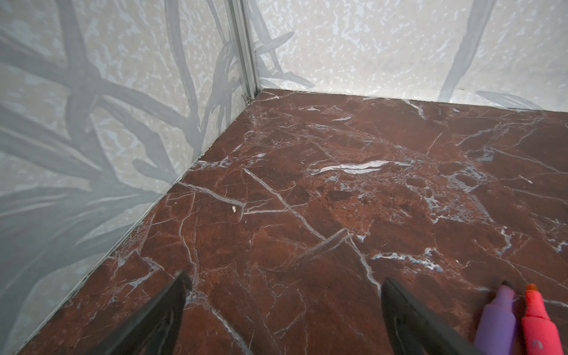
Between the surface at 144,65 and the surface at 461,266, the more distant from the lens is the surface at 144,65.
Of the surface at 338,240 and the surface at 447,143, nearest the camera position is the surface at 338,240.
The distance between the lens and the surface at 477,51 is 0.311 meters.
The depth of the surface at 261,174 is 0.263 meters.
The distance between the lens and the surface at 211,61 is 0.368 meters.
